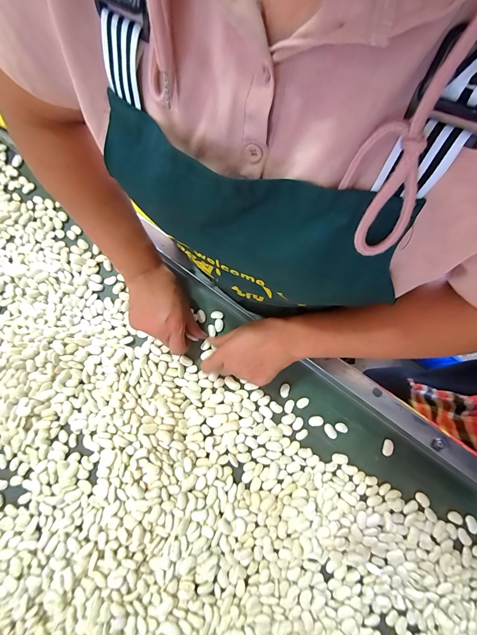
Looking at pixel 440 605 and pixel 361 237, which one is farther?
pixel 440 605

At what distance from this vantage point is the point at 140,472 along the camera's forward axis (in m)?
0.405

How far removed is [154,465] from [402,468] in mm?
349

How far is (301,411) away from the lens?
0.437m

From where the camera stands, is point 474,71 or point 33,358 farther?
point 33,358

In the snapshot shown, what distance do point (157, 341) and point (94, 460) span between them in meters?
0.188

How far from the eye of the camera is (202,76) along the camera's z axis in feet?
0.577

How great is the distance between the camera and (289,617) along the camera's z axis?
0.376 m

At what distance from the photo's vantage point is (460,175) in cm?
15.7

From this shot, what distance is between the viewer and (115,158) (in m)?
0.248

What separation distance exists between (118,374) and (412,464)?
446 mm

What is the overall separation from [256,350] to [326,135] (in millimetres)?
258

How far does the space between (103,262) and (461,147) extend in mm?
478

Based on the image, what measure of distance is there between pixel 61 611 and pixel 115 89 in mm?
568

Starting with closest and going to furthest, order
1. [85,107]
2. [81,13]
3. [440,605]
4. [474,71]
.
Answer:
[474,71] → [81,13] → [85,107] → [440,605]

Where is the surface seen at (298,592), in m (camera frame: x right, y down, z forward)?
(0.079, 0.359, 0.383)

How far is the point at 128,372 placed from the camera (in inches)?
17.46

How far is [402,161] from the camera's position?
5.97 inches

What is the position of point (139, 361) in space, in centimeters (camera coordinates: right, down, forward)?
(-15.0, 6.7, 44.8)

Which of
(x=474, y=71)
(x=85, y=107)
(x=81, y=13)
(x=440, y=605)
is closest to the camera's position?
(x=474, y=71)

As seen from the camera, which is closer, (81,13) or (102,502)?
(81,13)

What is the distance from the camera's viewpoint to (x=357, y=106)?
0.149m

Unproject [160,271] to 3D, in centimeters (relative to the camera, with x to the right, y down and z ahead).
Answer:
(-10.6, -6.3, 40.0)
